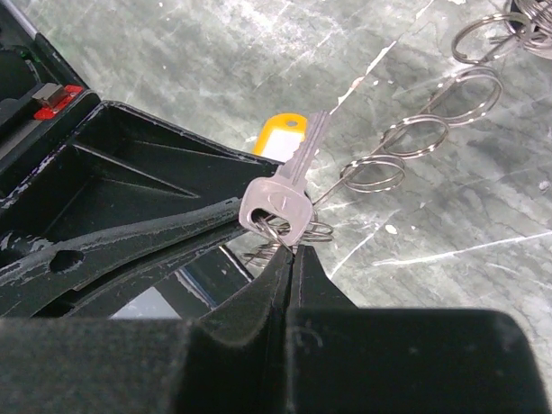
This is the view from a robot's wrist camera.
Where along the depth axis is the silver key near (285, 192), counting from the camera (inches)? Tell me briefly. 5.4 inches, roughly.
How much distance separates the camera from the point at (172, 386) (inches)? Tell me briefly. 1.2 inches or so.
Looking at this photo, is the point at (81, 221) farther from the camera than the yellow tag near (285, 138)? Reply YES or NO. NO
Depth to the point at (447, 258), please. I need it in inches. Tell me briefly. The depth is 9.7 inches.
